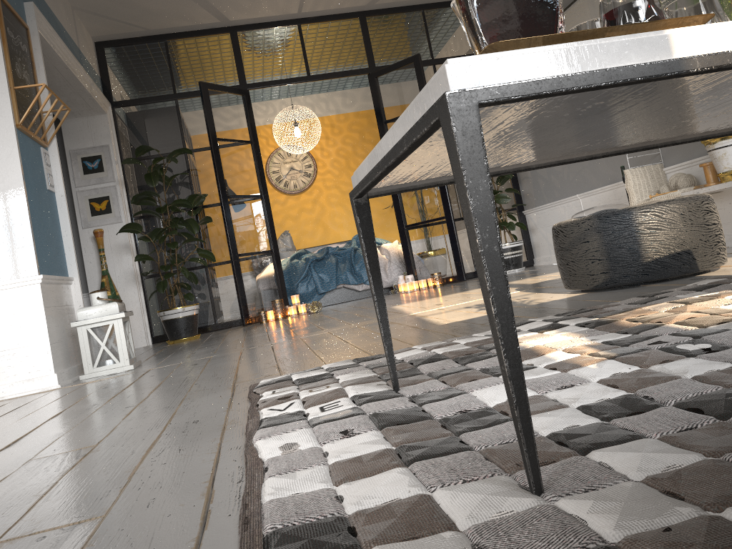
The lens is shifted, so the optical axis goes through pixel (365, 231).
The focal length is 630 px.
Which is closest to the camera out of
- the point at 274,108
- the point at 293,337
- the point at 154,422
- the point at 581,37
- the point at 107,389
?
the point at 581,37

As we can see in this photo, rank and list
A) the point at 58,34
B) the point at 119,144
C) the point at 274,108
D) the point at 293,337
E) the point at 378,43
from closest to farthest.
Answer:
the point at 293,337
the point at 58,34
the point at 119,144
the point at 378,43
the point at 274,108

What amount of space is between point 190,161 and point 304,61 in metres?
1.57

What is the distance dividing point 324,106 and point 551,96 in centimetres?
873

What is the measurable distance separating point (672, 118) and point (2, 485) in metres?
1.52

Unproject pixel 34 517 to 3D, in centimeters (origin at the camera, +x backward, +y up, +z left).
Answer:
(-103, -47, 54)

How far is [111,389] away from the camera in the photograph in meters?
2.73

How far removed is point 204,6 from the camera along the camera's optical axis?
5909 millimetres

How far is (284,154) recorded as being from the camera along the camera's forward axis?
906 centimetres

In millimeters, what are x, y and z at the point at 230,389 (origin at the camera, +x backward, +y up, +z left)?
(-2017, -504, 432)

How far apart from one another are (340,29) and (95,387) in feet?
15.7

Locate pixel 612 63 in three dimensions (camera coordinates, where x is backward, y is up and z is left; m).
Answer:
(-0.75, 0.20, -0.29)

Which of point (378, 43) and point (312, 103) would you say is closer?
point (378, 43)

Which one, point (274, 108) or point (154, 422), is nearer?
point (154, 422)

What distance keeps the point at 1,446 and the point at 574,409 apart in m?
1.62

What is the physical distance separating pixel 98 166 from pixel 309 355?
14.0 ft

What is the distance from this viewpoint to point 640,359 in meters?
1.21

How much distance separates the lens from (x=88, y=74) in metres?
5.31

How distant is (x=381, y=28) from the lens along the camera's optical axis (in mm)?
6728

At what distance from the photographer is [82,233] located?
5868 millimetres

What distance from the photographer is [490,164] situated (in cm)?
131

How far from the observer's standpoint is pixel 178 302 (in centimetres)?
610

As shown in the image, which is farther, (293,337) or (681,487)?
(293,337)
